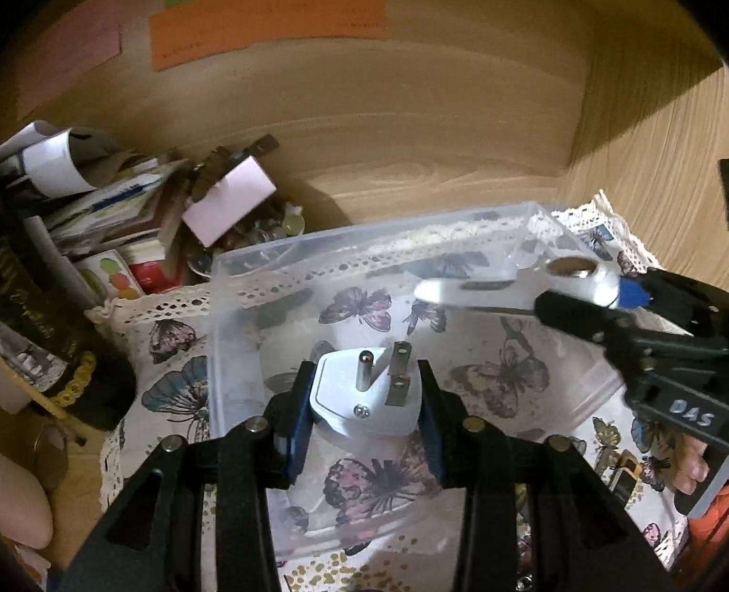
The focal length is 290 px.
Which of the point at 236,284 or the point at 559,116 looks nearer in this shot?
the point at 236,284

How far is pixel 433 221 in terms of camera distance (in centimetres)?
20.2

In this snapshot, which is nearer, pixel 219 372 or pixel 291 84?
pixel 219 372

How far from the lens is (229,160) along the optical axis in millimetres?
185

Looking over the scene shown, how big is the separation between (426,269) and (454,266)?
0.029 m

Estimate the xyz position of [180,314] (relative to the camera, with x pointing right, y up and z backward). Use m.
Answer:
(-0.141, -0.014, -0.192)

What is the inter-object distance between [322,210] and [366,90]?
0.447 feet

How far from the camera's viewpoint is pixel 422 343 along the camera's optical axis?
0.683ft

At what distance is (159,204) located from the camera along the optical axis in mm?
154

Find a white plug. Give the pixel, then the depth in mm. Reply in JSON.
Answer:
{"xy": [361, 393], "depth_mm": 96}

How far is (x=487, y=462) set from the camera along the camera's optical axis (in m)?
0.060

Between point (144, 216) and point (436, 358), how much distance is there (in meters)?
0.220

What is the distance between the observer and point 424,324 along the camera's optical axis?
22.0 centimetres

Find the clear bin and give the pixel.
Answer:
(252,274)

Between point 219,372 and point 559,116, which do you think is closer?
point 219,372

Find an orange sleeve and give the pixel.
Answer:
(717, 526)

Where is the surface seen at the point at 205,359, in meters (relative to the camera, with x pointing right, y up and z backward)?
(-0.115, -0.046, -0.186)

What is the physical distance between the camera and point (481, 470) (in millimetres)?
58

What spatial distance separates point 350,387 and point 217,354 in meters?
0.063

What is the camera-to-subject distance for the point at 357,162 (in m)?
0.279
